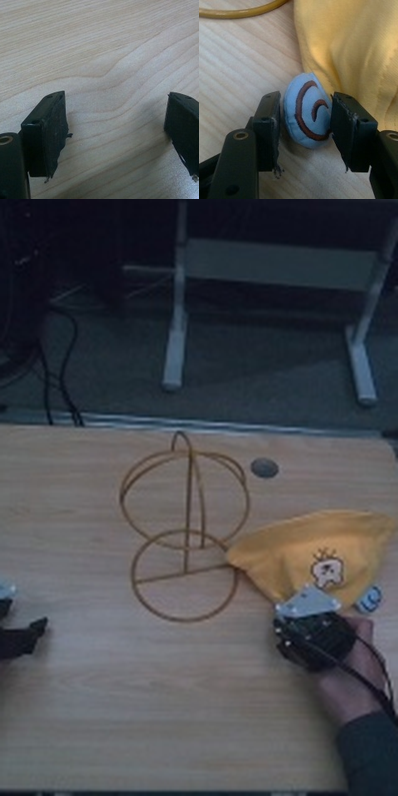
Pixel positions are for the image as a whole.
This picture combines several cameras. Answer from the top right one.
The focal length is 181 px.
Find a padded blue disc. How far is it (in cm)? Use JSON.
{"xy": [308, 118], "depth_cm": 10.3}
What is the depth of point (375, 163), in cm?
7.0
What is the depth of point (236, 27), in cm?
13.1
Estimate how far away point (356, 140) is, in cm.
7.1
